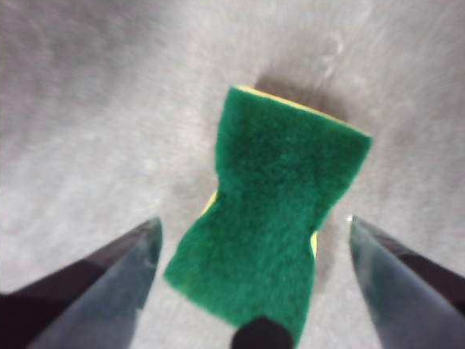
the move, not forward, that aims the claw at the sponge seen at (290,158)?
Right: 1.5 cm, then up: 1.5 cm
Range to the sponge seen at (290,158)?
15.6 cm
